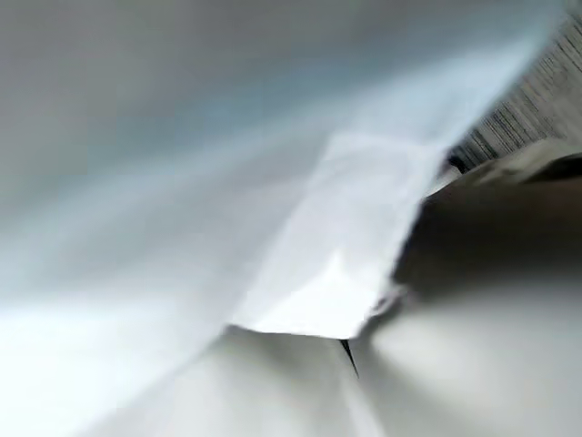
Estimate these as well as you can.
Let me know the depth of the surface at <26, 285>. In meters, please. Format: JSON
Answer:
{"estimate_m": 0.068}
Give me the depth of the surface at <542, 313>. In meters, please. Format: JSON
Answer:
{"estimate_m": 0.071}
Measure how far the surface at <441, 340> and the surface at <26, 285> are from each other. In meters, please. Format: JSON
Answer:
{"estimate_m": 0.117}
